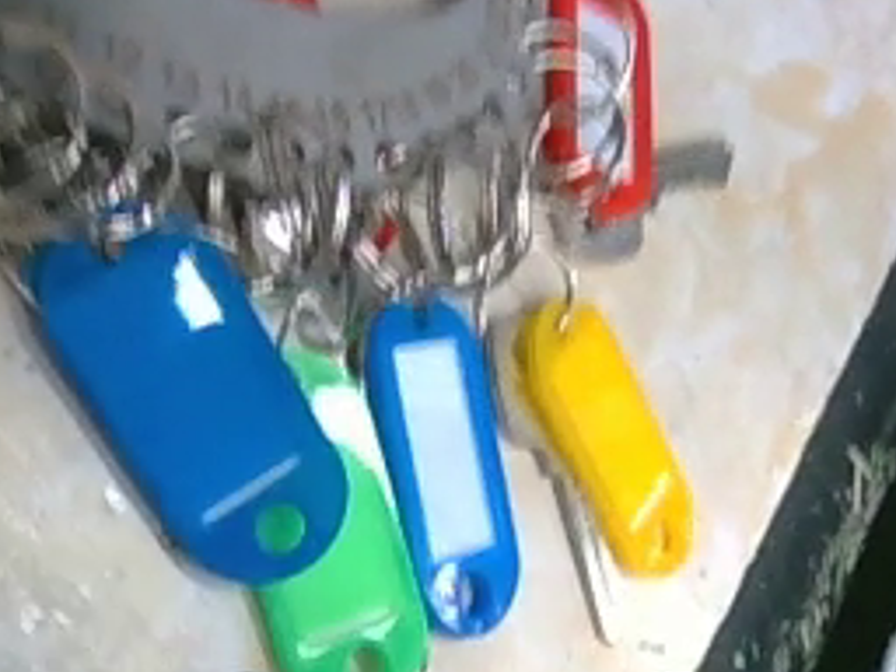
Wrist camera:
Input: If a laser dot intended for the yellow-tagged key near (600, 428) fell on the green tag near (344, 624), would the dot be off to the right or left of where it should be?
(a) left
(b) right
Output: a
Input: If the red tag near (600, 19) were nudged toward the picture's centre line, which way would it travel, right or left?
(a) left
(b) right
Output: a
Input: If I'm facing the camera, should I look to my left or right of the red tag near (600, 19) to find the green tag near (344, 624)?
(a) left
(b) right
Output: b
